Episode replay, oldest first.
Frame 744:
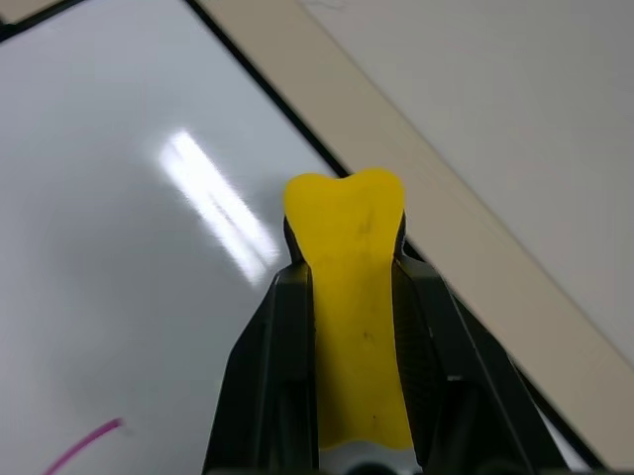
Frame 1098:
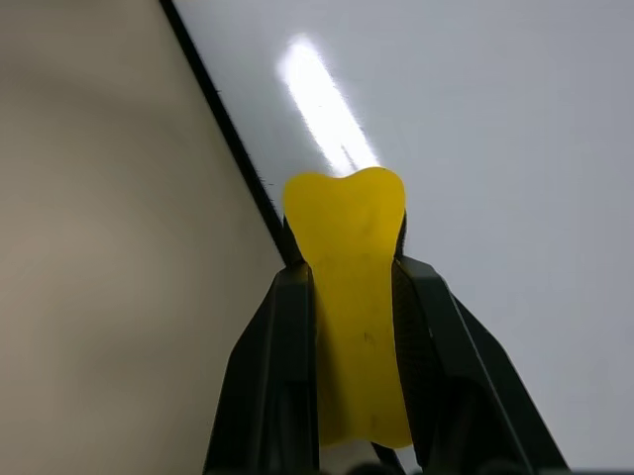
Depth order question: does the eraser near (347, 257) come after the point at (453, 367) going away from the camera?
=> Yes
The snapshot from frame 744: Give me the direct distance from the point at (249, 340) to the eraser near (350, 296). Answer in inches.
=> 1.2
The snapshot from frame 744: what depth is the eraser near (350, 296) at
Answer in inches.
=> 3.6
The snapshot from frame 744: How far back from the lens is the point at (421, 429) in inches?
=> 2.8
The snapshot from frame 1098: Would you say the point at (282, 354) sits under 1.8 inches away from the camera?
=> No
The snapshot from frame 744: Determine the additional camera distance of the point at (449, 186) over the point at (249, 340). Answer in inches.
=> 2.6
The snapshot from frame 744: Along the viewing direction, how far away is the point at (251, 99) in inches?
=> 5.2
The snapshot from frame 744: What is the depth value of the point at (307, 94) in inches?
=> 5.3
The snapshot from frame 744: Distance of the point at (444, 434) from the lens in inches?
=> 2.6
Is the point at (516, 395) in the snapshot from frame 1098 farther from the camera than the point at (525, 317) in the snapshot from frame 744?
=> No
